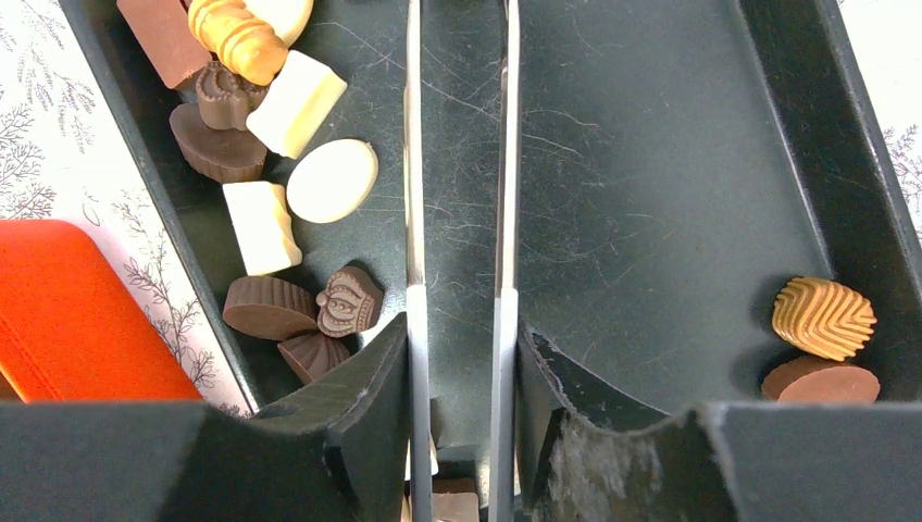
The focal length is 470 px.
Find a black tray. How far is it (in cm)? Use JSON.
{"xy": [709, 182], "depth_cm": 18.1}
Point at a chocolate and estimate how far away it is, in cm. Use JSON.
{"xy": [225, 152], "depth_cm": 17.0}
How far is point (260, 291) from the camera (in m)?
0.17
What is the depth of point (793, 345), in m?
0.18
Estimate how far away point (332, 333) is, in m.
0.18
